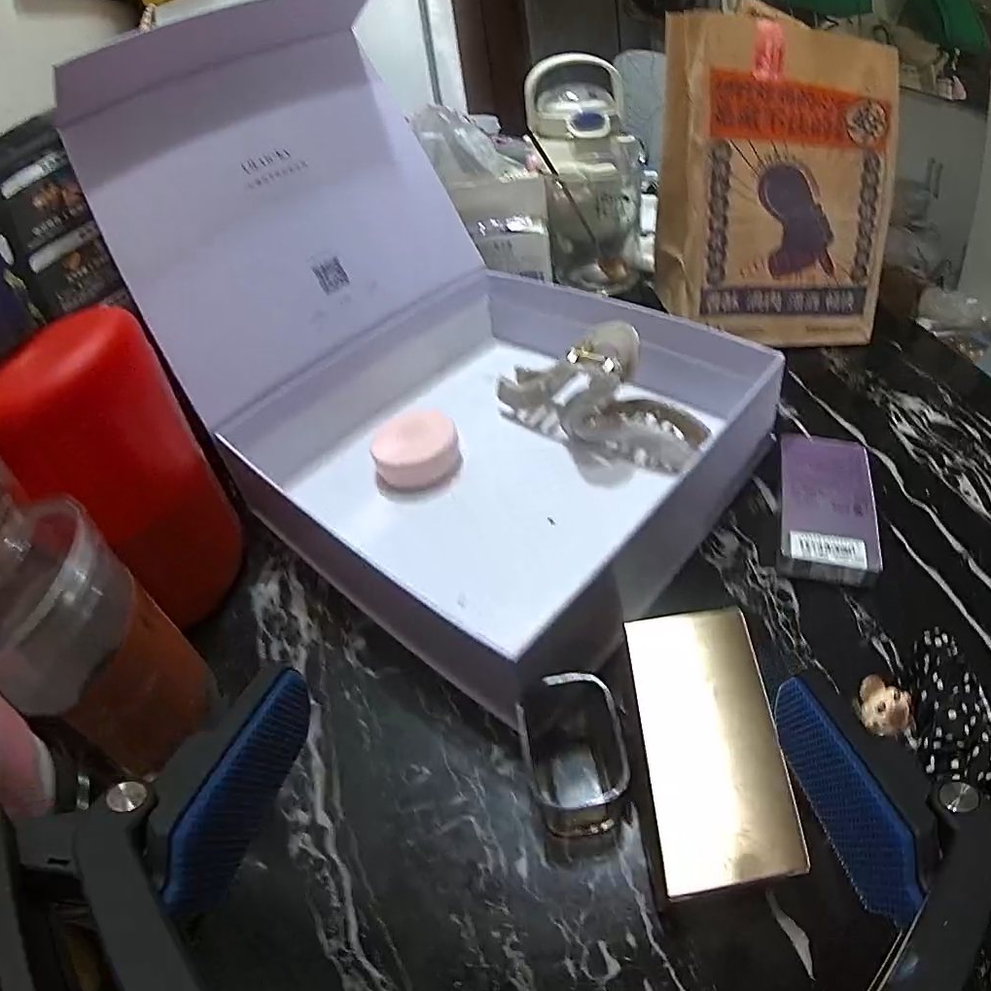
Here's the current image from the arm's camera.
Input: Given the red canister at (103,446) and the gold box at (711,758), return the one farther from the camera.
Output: The red canister
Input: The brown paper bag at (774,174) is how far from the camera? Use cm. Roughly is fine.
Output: About 32 centimeters
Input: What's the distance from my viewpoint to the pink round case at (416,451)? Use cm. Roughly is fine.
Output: About 32 centimeters
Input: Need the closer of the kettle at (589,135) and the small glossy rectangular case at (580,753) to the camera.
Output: The small glossy rectangular case
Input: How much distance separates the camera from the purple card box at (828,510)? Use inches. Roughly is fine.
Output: About 11 inches
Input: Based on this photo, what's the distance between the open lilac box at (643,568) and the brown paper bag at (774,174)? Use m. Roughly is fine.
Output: About 0.27 meters
